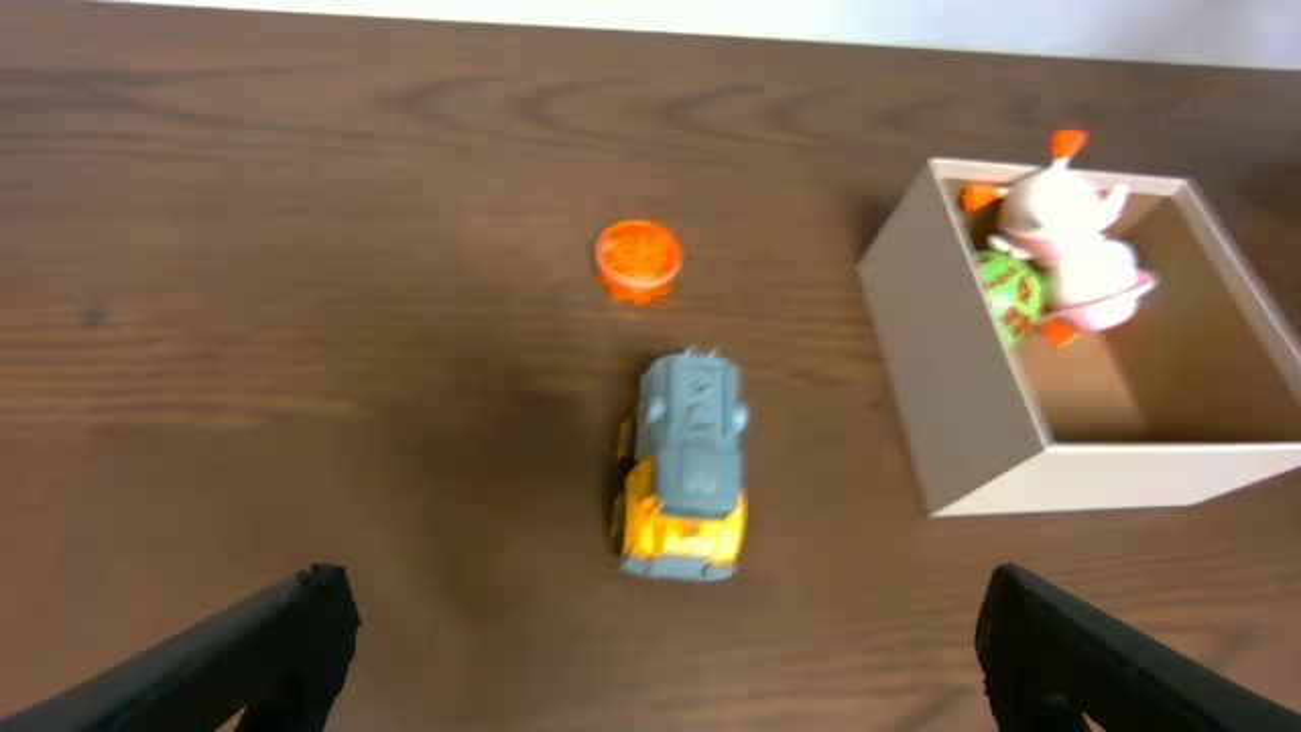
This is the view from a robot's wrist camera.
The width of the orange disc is 55 mm.
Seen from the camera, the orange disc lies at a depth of 417 mm.
